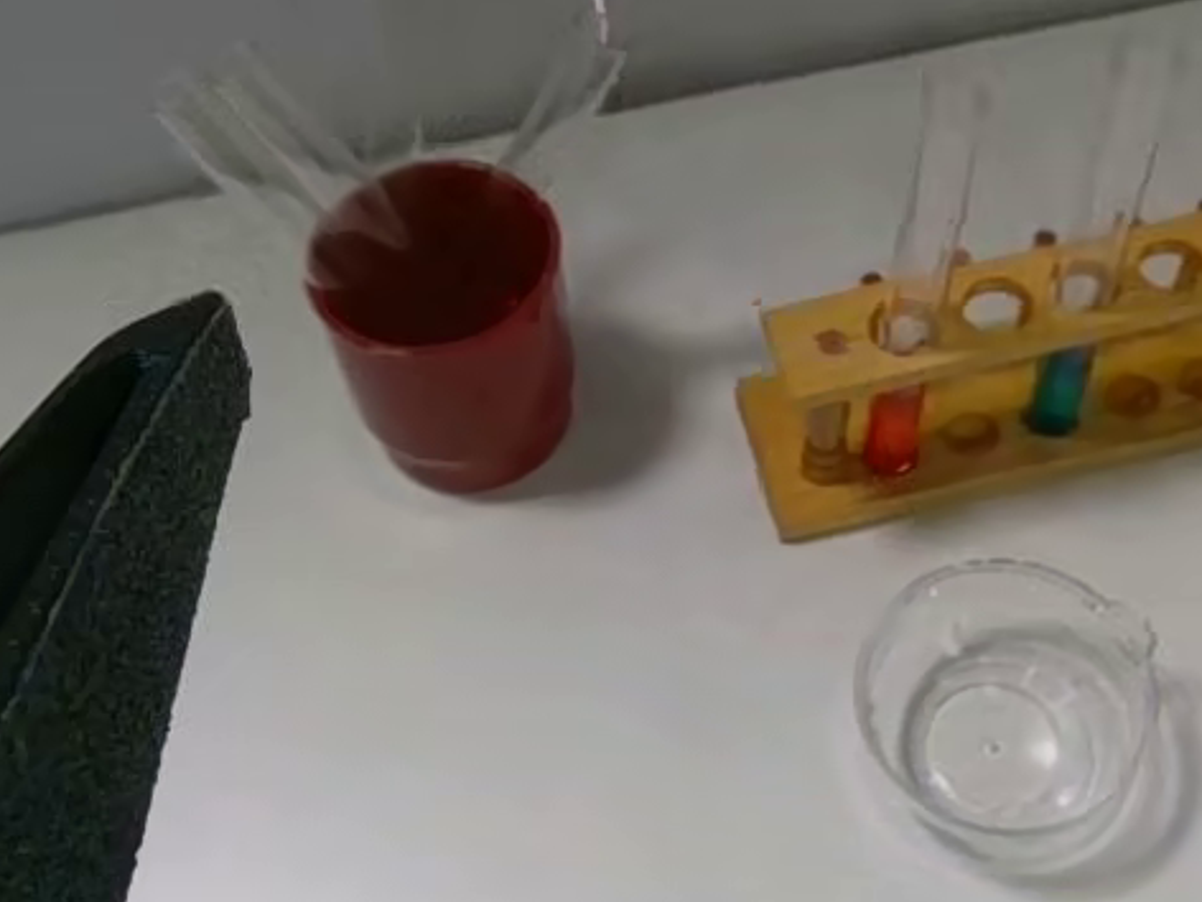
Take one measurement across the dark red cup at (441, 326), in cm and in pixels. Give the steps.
Real size ≈ 11.4 cm
Edge pixels: (422, 161), (461, 493)
Apparent size = sqrt((461 - 422)^2 + (493 - 161)^2) = 334 px
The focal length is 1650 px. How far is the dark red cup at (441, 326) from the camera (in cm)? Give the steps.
Distance from the camera = focal length * real size / apparent size = 1650 * 11.4 / 334 = 56.3 cm
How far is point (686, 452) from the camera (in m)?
0.584
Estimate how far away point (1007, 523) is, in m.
0.562
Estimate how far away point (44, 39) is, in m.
0.595
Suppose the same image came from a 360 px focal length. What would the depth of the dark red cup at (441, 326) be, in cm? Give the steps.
Distance from the camera = focal length * real size / apparent size = 360 * 11.4 / 334 = 12.3 cm
